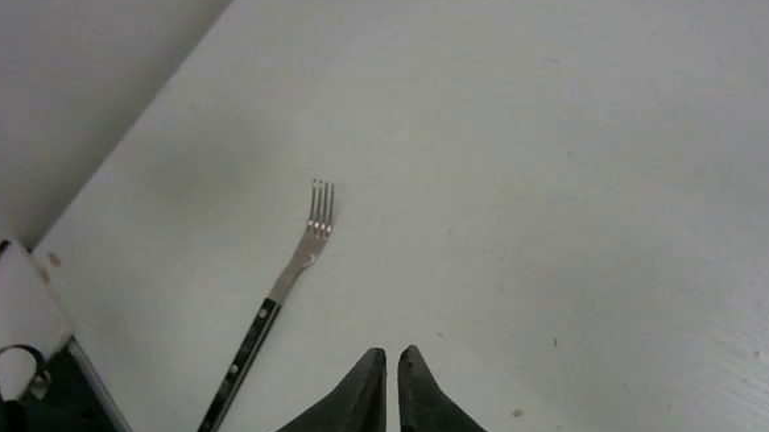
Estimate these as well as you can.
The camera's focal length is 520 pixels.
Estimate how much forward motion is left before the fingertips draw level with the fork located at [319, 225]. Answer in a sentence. The approach depth from the fingertips to the fork located at [319, 225] is about 22.4cm.
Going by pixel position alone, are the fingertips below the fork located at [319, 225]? Yes.
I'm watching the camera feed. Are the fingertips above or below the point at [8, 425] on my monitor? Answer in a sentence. In the photo, the fingertips are above the point at [8, 425].
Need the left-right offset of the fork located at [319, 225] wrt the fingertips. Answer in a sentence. Seen from the wrist camera, the fork located at [319, 225] is offset from the fingertips by 6.6cm left.
